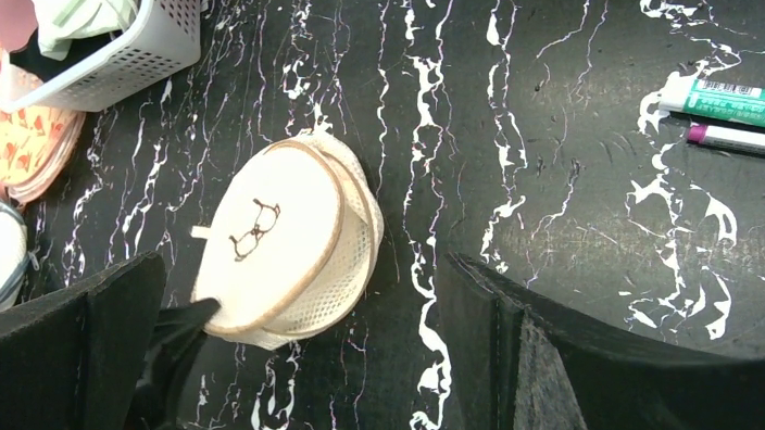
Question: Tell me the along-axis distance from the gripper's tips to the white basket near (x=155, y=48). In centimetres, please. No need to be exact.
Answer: about 35 cm

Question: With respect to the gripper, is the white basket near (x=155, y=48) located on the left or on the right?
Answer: left

